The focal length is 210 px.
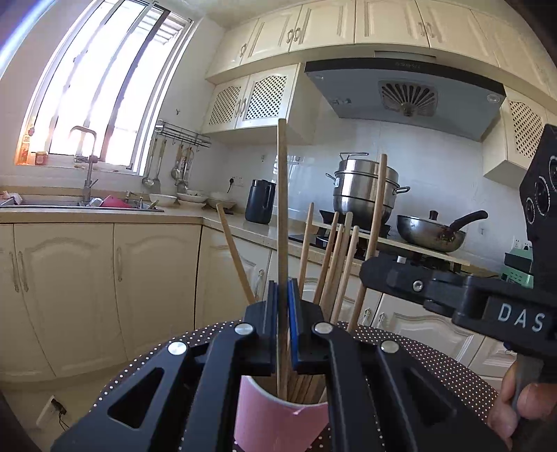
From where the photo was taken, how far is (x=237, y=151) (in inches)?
63.47

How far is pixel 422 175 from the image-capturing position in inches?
36.94

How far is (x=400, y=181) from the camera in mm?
1014

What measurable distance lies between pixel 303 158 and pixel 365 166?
24.61 inches

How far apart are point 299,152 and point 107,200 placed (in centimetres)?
115.2

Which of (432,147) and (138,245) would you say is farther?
(432,147)

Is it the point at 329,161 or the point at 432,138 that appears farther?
the point at 329,161

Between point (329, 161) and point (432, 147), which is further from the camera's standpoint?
point (329, 161)

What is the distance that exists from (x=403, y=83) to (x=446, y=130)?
431 mm

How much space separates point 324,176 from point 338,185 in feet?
1.437

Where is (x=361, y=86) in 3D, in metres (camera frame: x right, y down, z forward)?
(0.371, -0.665, 0.756)

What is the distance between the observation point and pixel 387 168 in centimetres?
74.8

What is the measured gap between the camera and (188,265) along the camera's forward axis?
3.042 ft

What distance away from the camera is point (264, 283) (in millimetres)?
769

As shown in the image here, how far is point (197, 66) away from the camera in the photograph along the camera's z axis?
1.148m

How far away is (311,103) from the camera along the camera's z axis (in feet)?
3.715

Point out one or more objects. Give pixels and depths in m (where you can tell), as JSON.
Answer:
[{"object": "wok", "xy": [432, 236], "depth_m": 0.603}, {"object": "pink cup", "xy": [268, 417]}, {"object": "black kettle", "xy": [259, 202], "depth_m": 1.099}, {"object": "steel steamer pot", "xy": [362, 188], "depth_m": 0.767}]

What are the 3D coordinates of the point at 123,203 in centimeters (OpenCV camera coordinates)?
(-72.3, -13.4, 79.4)
